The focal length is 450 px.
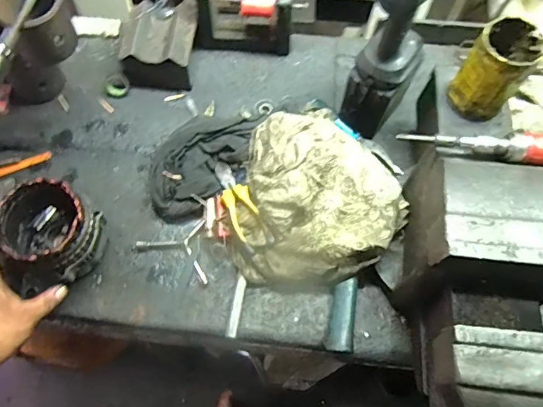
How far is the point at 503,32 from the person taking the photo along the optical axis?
59.6cm

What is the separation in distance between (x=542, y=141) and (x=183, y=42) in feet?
1.802

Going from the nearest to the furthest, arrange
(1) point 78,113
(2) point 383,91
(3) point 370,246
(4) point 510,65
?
(4) point 510,65, (3) point 370,246, (2) point 383,91, (1) point 78,113

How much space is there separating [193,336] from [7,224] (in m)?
0.319

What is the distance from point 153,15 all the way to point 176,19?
40 millimetres

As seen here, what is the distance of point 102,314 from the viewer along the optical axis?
675 mm

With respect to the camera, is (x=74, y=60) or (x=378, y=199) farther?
(x=74, y=60)

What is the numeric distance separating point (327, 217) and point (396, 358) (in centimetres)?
23.8

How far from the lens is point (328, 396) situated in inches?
55.24

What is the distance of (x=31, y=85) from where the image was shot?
2.659 feet

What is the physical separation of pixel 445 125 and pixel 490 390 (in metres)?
0.387

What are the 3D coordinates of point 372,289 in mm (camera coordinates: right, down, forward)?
(151, 130, 696)

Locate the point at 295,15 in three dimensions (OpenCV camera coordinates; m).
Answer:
(0.055, -0.443, 1.081)

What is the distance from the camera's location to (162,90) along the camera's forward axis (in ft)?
2.702

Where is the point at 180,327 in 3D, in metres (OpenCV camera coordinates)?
(-0.138, 0.187, 0.674)

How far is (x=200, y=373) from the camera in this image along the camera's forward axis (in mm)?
1379

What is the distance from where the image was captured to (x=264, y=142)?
690 mm

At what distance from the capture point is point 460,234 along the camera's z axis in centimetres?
45.1

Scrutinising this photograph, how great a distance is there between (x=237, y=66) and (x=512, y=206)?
0.572 meters

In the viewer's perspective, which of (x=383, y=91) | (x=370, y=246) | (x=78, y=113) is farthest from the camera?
(x=78, y=113)

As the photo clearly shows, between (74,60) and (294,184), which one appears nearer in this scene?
(294,184)

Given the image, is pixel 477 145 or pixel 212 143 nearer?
pixel 477 145

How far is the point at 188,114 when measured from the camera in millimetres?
827
